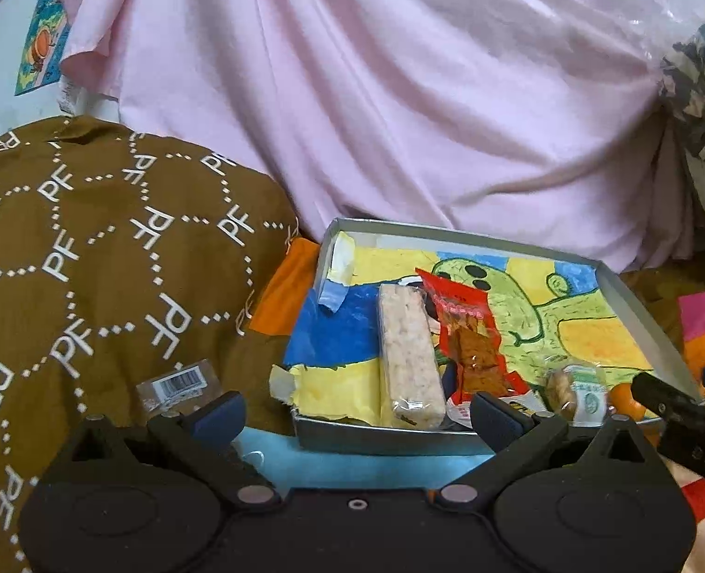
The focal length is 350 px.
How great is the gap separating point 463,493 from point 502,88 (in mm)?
419

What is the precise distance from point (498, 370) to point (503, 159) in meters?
0.245

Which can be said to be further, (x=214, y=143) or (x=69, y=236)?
(x=214, y=143)

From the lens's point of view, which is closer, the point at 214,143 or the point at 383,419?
the point at 383,419

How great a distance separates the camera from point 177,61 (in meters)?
0.295

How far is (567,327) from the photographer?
11.84 inches

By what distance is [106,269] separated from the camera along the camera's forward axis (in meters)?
0.181

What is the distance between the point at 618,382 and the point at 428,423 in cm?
20.7

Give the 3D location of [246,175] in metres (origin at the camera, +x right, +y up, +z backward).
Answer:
(-0.093, 0.099, -0.286)

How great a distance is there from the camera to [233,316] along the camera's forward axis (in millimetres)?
237

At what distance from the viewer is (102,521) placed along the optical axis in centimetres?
3.8

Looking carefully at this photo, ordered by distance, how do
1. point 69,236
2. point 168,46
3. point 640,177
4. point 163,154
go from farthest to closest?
point 640,177
point 168,46
point 163,154
point 69,236

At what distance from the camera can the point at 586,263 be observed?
0.376m

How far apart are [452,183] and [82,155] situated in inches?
14.48

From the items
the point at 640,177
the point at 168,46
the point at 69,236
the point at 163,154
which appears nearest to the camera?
the point at 69,236

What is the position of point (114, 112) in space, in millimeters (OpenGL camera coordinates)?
(-345, 261, -372)

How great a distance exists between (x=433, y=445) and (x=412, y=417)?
0.85 inches

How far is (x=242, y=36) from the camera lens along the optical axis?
27.8 cm

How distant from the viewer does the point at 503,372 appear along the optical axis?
0.761 feet

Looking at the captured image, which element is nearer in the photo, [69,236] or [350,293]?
[69,236]

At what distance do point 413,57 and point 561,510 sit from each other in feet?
1.325

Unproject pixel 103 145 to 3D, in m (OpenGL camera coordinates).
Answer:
(-0.223, 0.131, -0.234)

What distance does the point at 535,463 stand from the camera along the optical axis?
0.220ft
